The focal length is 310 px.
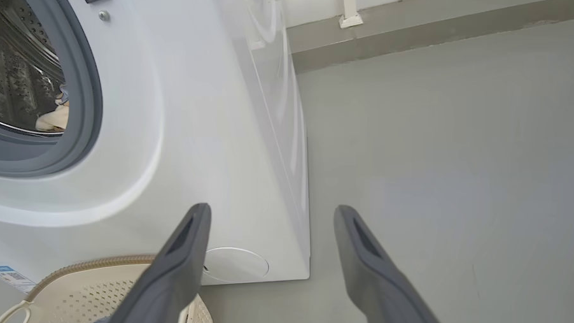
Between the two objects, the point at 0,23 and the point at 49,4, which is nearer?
the point at 49,4

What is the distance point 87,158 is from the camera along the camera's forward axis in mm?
341

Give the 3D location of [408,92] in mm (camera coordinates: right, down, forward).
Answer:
(296, -167, 776)

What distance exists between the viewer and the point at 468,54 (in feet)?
2.733

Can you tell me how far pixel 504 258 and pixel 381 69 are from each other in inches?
23.46

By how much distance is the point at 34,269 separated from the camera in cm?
48.7

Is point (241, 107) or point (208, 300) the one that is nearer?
point (241, 107)

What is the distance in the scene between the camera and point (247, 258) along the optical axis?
43.7 centimetres

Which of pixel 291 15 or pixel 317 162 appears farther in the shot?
pixel 291 15

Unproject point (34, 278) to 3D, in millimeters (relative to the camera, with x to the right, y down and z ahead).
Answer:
(-450, 209, 509)

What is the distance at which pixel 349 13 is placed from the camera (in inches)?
37.38

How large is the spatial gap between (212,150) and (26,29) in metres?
0.563

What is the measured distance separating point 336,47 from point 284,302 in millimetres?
717

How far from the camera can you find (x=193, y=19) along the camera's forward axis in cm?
22.1

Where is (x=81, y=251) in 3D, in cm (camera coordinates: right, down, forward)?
(-30.9, 13.6, 44.0)

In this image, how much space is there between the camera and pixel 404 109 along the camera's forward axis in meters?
0.736

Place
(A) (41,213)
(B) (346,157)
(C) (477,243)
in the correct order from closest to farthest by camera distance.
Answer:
(A) (41,213)
(C) (477,243)
(B) (346,157)

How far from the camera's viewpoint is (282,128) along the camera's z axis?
15.42 inches

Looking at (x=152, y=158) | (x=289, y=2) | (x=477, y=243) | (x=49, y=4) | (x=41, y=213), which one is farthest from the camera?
(x=289, y=2)

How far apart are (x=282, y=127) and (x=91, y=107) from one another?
8.24 inches

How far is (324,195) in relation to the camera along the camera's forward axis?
1.973ft

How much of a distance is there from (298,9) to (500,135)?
0.686 m

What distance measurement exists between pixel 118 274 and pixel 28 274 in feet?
0.674
